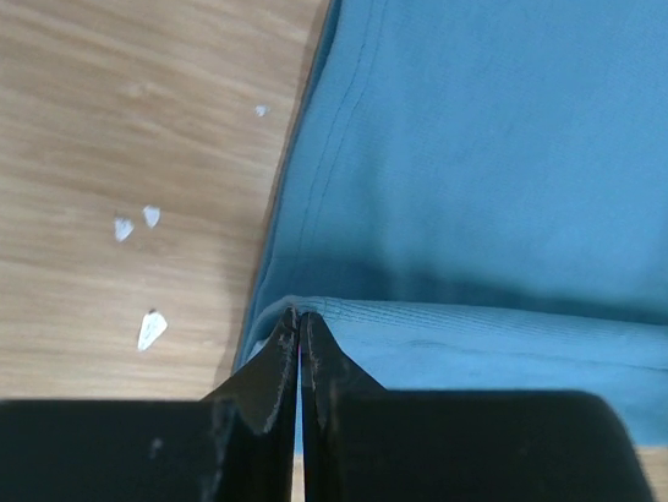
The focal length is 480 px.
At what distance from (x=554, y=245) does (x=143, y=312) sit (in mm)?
192

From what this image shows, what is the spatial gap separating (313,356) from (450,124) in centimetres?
12.7

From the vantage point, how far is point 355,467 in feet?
0.104

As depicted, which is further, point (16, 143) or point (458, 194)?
point (458, 194)

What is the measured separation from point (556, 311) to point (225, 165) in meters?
0.193

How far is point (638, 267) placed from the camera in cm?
26.9

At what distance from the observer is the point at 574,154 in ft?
0.728

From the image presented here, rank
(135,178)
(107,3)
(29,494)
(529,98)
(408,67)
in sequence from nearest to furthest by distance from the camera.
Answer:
(29,494), (107,3), (135,178), (408,67), (529,98)

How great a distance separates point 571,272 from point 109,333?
22.1 centimetres

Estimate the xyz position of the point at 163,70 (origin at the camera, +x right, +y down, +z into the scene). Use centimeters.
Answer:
(-5.2, -5.5, 14.6)

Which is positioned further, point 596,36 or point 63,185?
point 596,36

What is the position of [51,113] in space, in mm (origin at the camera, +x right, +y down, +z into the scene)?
(-83, -41, 138)

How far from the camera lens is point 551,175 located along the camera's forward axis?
0.729ft

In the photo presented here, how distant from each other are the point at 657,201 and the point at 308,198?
0.193 m

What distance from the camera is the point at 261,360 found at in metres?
0.099

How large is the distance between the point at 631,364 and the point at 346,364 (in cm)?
25.0

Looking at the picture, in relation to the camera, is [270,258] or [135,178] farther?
[270,258]

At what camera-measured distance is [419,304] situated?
8.17 inches

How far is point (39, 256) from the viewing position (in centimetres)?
15.2

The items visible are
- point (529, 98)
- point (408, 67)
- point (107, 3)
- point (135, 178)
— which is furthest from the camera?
point (529, 98)

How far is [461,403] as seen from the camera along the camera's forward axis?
3.4cm

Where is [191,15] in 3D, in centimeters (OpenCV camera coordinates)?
(-4.3, -7.1, 14.3)

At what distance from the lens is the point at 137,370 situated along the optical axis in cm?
18.1
